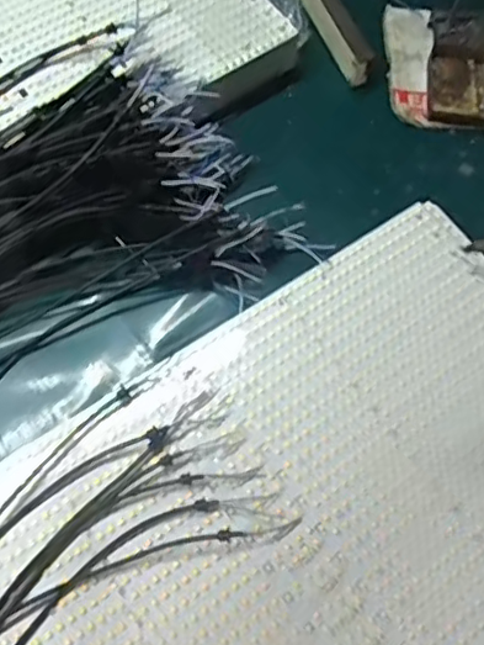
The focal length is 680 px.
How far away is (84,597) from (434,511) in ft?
0.651

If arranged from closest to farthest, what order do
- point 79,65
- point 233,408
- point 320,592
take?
point 320,592 < point 233,408 < point 79,65

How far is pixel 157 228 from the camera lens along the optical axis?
451 mm

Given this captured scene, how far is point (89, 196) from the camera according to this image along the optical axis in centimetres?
43.5

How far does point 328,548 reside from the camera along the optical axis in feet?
1.263

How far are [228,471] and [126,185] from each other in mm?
192

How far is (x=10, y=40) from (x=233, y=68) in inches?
6.32

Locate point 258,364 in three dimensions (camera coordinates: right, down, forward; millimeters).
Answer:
(10, 26, 429)

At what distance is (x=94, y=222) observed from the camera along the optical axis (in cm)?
44.4

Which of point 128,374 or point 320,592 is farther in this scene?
point 128,374

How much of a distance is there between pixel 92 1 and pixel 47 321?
244mm

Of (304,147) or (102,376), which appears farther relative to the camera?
(304,147)

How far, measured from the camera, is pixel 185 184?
0.451 meters

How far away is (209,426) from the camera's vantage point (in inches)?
16.18

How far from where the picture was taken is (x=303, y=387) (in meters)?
0.425

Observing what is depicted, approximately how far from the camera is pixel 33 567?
374 millimetres

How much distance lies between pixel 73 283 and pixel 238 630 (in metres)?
0.229

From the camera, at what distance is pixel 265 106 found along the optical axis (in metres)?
0.521

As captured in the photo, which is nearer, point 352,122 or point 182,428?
point 182,428

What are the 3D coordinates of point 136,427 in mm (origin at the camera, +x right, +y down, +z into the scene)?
(-63, 62, 409)

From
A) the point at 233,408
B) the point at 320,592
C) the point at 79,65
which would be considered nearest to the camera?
the point at 320,592

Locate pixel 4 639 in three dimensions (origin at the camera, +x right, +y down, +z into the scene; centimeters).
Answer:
(-12.3, 16.3, 36.0)

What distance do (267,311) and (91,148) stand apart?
15.3 centimetres
